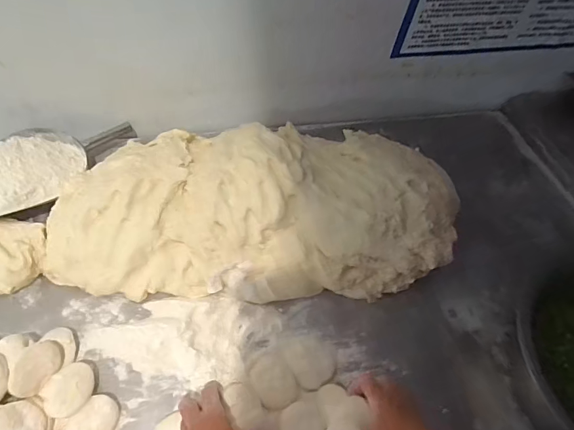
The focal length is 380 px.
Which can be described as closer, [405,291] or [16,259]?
[16,259]

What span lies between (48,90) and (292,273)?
60.3 centimetres

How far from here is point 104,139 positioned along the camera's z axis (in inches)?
27.37

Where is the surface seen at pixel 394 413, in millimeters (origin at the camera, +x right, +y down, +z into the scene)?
(120, 225, 438)

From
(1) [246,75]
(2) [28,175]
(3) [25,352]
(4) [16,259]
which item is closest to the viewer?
(3) [25,352]

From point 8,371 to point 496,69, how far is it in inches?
40.77

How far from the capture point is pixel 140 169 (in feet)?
1.857

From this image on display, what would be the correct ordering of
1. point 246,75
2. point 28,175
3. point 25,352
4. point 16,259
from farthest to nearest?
point 246,75
point 28,175
point 16,259
point 25,352

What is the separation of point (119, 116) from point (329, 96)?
44.0cm

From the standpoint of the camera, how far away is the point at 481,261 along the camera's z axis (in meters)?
0.684

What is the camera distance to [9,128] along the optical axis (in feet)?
2.251

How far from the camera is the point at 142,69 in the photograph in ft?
2.469

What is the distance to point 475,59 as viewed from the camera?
32.48 inches

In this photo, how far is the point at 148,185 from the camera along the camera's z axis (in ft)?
1.829

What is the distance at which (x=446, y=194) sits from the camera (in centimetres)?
63.6

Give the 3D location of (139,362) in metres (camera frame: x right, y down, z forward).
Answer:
(-0.208, 0.208, 0.517)

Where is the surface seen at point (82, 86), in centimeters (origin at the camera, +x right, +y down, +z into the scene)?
(-41.3, -25.8, 73.1)

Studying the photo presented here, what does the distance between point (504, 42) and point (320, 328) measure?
2.259 ft

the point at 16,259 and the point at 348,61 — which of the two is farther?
the point at 348,61

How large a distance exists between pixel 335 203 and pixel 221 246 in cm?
18.1

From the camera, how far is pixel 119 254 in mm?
546

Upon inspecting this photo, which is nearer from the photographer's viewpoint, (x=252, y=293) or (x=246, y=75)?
(x=252, y=293)

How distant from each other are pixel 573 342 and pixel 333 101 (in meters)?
0.571
